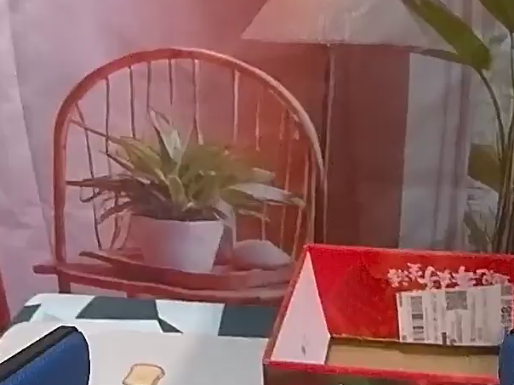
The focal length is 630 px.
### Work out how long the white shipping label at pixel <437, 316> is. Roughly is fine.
0.13 m

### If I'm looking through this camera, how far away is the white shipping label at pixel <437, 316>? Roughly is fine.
0.67 m

